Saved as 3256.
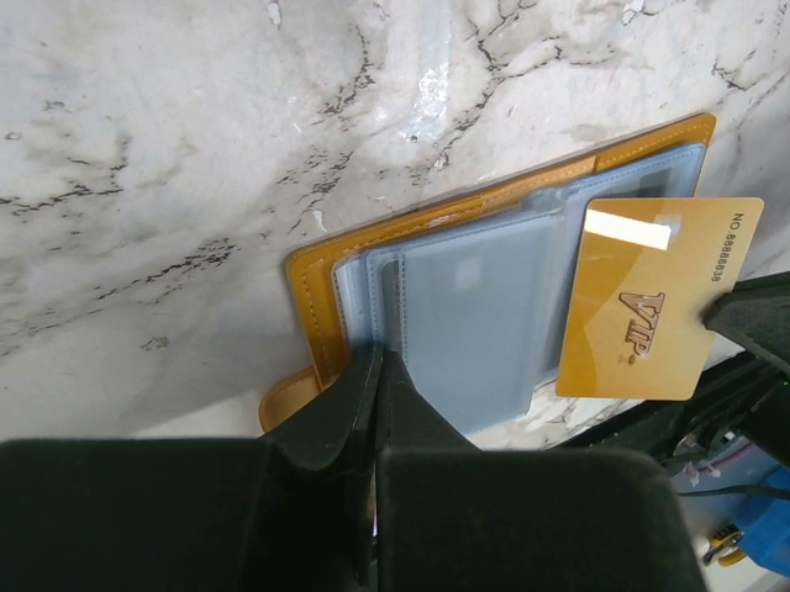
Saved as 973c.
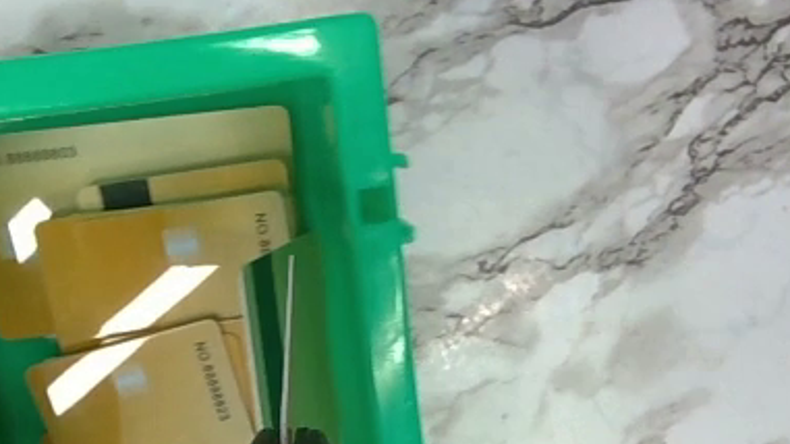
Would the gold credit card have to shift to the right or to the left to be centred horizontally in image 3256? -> left
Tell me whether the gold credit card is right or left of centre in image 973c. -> left
